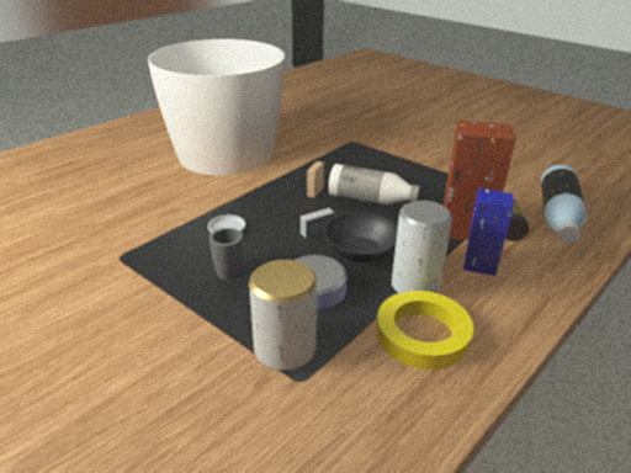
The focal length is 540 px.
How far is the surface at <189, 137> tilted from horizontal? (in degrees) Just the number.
80

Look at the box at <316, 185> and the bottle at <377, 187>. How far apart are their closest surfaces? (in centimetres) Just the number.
2.4

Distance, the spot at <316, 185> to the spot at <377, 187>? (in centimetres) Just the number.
11.5

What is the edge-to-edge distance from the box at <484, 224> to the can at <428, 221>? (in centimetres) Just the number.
5.3

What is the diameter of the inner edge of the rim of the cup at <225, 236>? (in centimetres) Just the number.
3.7

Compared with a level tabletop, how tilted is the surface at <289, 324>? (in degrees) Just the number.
90

